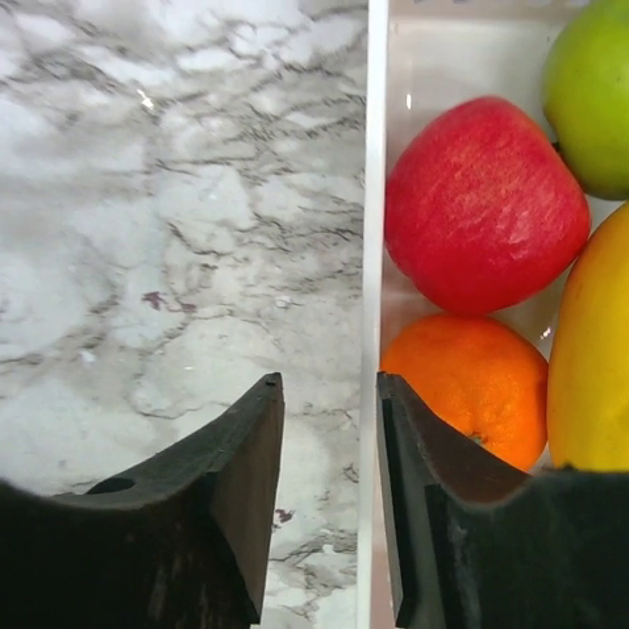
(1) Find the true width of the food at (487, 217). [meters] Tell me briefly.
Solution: For the food at (487, 217), the width is 0.064 m.
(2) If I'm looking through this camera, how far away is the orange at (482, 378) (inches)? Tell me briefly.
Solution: From the lens, the orange at (482, 378) is about 7.4 in away.
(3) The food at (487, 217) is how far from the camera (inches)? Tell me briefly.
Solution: From the viewpoint of this photo, the food at (487, 217) is 6.5 in away.
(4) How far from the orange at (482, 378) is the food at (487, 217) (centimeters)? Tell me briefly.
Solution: The estimated distance from the orange at (482, 378) to the food at (487, 217) is 5.9 cm.
